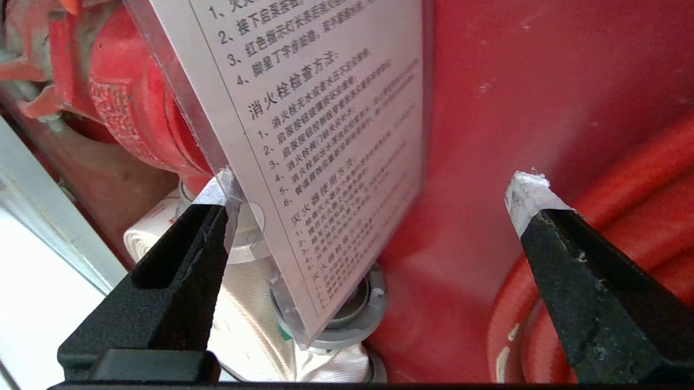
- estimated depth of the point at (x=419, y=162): 224 millimeters
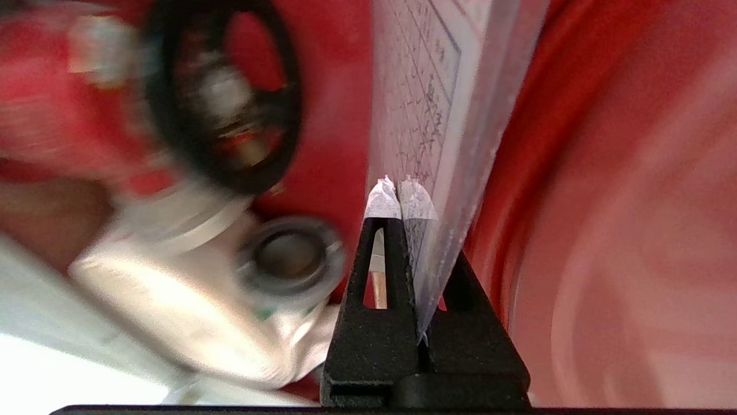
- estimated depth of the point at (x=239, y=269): 342 millimeters
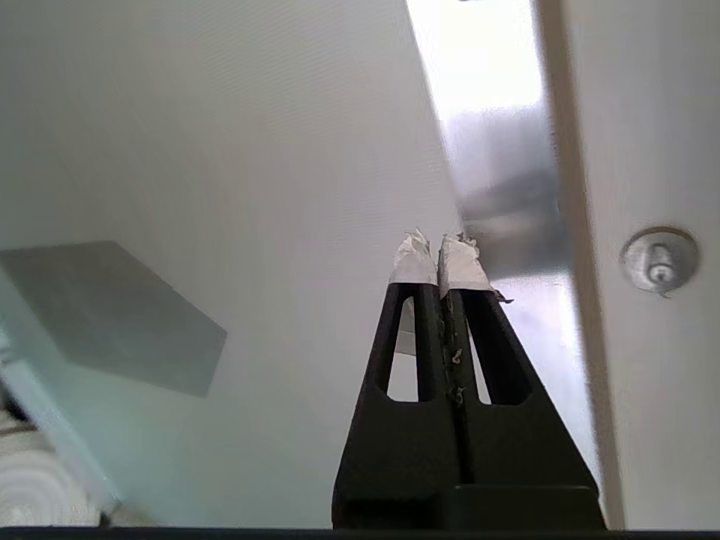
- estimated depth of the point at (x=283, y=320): 392 millimeters
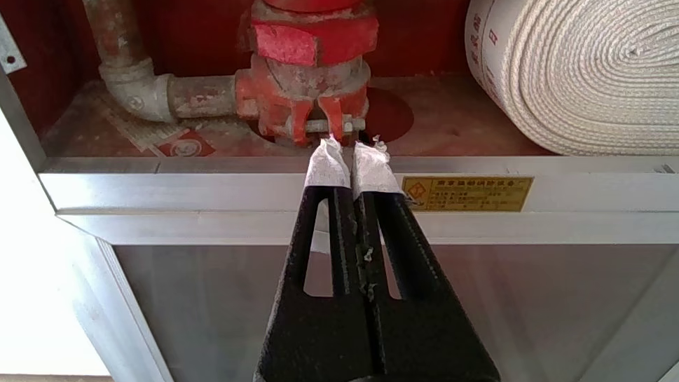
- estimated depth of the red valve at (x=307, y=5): 286 millimeters
